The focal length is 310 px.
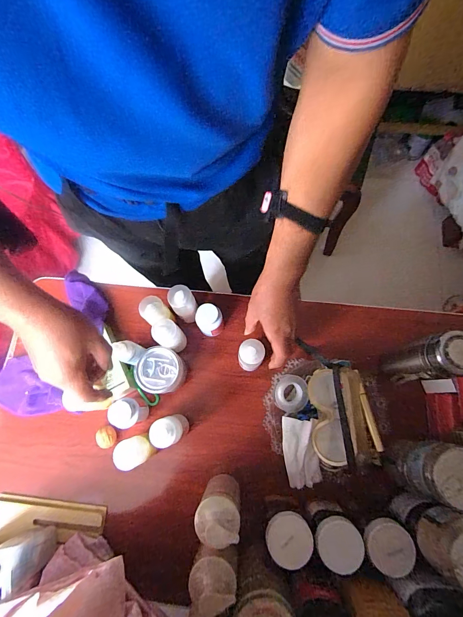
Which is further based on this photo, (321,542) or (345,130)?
(321,542)

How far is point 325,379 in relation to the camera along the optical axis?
551mm

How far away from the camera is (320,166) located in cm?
34.0

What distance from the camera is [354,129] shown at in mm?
303

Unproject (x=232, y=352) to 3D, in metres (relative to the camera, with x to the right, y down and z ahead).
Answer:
(0.003, 0.090, 0.633)

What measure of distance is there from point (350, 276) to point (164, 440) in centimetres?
161.2

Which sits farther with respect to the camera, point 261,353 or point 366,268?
point 366,268

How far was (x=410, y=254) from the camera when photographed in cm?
160.6

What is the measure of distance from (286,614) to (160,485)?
282 millimetres

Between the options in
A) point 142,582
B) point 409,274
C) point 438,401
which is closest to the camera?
point 142,582

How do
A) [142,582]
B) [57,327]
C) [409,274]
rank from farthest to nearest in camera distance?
[409,274], [142,582], [57,327]

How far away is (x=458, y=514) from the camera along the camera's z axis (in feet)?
1.298

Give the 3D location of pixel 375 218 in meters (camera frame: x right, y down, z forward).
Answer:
(0.803, -0.502, 1.737)

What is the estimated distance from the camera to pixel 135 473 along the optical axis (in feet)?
1.907

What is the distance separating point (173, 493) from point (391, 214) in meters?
1.696

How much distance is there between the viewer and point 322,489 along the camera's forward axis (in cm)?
54.2

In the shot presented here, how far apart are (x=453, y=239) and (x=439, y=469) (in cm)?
132.3

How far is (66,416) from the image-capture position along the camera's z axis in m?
0.593

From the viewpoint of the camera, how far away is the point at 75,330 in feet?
1.197

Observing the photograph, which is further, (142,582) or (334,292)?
(334,292)

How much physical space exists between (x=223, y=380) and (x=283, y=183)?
389 mm

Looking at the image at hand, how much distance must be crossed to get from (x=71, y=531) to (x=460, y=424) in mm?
668

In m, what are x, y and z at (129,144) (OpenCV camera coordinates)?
(-0.098, -0.157, 0.298)
